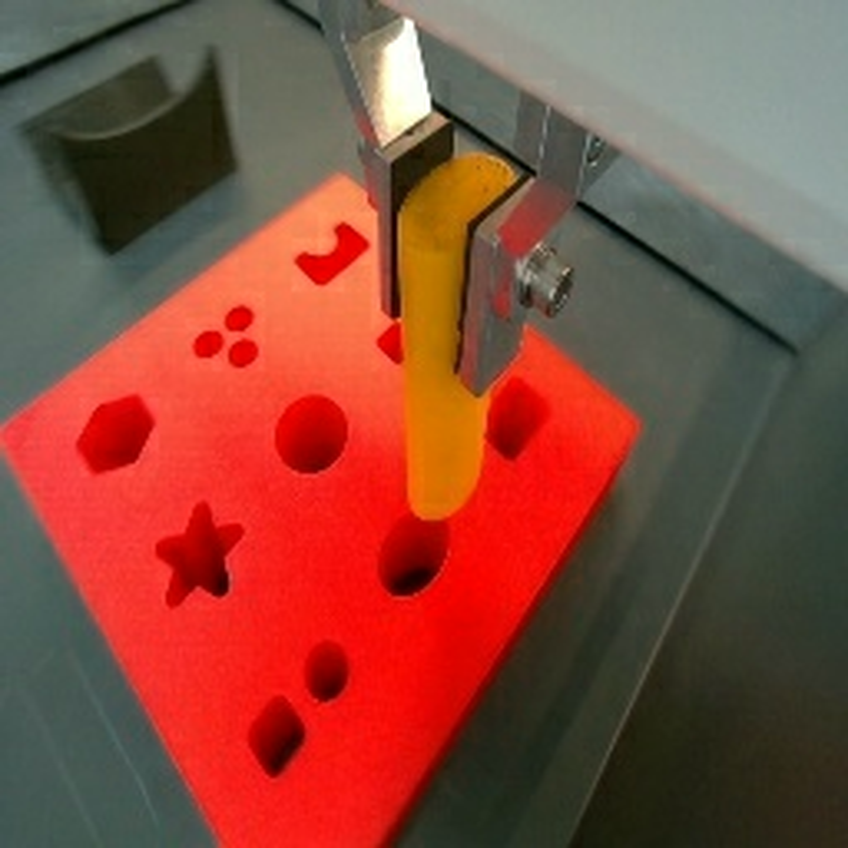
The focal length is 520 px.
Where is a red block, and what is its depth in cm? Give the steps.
Location: (236, 525)
Edge pixels: (176, 299), (478, 697)
Apparent size = sqrt((478 - 176)**2 + (697 - 299)**2) = 500 px
True size ~ 22.6 cm
Depth = focal length * true size / apparent size = 520 * 22.6 / 500 = 23.5 cm
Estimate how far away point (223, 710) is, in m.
0.197
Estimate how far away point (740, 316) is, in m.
0.373
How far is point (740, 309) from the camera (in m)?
0.370
